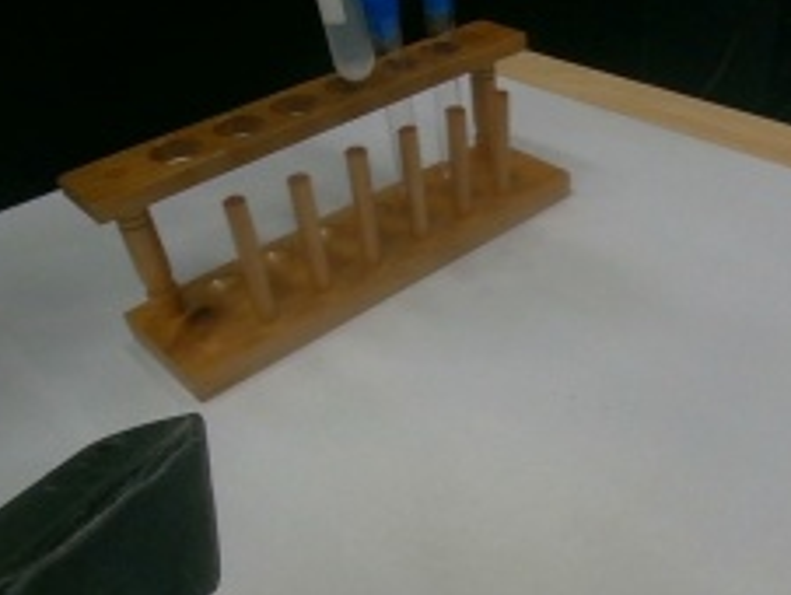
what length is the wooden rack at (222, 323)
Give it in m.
about 0.199 m
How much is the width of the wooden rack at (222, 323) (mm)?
about 102 mm
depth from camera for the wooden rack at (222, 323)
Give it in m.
about 0.344 m
